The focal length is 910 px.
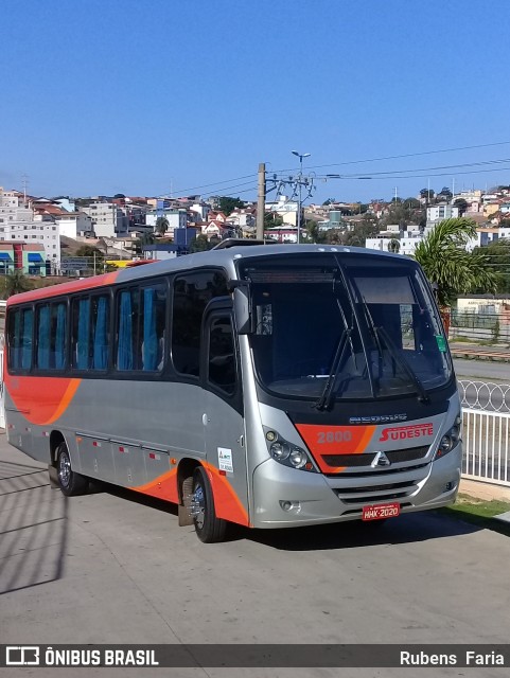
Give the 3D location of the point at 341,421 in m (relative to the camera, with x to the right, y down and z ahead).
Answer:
(0.77, 0.73, 8.01)

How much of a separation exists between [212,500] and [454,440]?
7.95ft

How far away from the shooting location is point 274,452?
7926mm

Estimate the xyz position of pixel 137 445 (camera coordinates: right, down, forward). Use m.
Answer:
(-1.38, 1.25, 10.62)

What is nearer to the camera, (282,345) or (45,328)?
(282,345)

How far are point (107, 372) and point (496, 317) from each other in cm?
4054

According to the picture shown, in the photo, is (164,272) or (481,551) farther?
(164,272)

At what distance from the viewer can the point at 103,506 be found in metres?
11.9

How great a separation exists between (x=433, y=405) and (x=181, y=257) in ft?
10.6

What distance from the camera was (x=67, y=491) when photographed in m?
13.1

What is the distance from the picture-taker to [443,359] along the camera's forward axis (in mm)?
8969

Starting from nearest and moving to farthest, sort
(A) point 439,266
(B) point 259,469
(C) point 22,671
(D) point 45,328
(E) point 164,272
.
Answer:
(C) point 22,671 → (B) point 259,469 → (E) point 164,272 → (D) point 45,328 → (A) point 439,266

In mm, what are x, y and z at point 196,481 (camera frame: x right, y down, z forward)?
(-598, 1463, 9289)

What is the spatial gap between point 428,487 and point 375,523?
1358 millimetres

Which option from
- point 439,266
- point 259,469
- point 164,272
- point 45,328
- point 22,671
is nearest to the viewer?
point 22,671

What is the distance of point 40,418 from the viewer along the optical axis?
14.3 metres

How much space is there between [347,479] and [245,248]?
2516mm

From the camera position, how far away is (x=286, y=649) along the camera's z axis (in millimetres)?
6043

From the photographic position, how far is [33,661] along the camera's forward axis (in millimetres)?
5992

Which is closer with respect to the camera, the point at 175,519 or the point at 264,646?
the point at 264,646

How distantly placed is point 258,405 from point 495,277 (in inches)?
470

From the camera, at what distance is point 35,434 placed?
14641 millimetres

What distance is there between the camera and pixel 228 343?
333 inches
